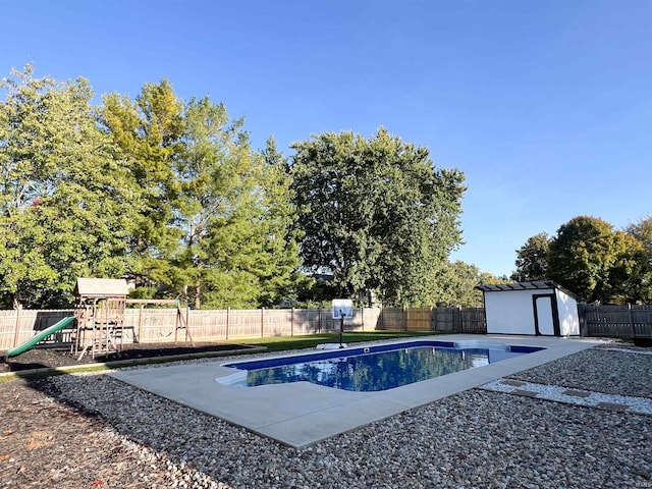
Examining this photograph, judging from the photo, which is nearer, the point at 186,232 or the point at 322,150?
the point at 186,232

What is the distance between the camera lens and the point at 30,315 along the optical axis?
12406 mm

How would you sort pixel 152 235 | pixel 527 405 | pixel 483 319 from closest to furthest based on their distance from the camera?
pixel 527 405 < pixel 152 235 < pixel 483 319

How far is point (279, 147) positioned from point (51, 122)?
16.0 meters

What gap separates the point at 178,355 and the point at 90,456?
24.2 ft

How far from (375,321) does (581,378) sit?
17.6m

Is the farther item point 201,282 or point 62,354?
point 201,282

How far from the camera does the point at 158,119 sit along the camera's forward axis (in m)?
19.4

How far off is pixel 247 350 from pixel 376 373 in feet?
13.1

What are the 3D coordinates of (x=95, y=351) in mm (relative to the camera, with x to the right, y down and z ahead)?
(-6915, 3221, 11109)

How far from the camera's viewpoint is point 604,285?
25.2m

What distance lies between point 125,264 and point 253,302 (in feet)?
24.6

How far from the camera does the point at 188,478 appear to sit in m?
3.02

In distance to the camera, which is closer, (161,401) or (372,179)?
(161,401)

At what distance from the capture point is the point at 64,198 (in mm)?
14469

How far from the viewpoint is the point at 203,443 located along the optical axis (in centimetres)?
379

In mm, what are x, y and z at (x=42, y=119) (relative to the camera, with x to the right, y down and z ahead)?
(-11043, -4857, 14430)

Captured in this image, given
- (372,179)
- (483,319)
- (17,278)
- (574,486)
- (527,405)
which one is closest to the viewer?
(574,486)

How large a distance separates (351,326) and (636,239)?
21.3 meters

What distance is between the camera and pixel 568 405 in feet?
17.1

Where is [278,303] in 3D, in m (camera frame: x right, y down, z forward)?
(-3.31, 4.10, 25.92)

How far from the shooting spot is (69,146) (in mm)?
14891

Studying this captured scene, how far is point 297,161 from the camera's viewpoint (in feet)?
88.0
